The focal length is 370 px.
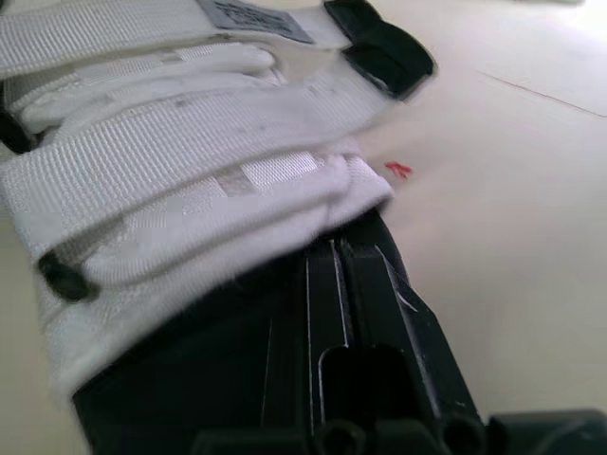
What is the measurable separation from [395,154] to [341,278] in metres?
0.108

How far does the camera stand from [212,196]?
0.078 meters

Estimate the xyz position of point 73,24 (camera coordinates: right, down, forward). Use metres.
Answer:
(-0.057, -0.050, 0.091)

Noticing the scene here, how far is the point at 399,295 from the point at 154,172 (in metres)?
0.055

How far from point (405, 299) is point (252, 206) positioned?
3.6cm

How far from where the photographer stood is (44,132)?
8.8 centimetres

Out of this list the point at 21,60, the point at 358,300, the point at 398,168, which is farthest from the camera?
the point at 398,168

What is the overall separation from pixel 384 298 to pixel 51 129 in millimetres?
84

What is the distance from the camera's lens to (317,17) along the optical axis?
0.413 ft

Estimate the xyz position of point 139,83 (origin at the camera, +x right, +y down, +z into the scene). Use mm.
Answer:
(-40, -35, 91)

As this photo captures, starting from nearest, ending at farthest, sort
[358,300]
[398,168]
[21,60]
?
1. [358,300]
2. [21,60]
3. [398,168]

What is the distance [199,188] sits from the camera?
3.11 inches

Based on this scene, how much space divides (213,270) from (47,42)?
7.0cm

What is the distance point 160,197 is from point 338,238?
0.040 m

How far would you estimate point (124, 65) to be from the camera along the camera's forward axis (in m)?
0.093

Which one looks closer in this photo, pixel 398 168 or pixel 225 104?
pixel 225 104

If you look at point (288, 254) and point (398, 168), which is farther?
point (398, 168)

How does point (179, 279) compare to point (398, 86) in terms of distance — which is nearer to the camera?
point (179, 279)

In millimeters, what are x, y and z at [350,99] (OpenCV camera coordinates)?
(13, -38, 109)

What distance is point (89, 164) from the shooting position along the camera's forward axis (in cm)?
7.7

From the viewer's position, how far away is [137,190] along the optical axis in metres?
0.075

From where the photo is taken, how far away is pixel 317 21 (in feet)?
0.409

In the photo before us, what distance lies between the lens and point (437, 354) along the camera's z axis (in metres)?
0.061
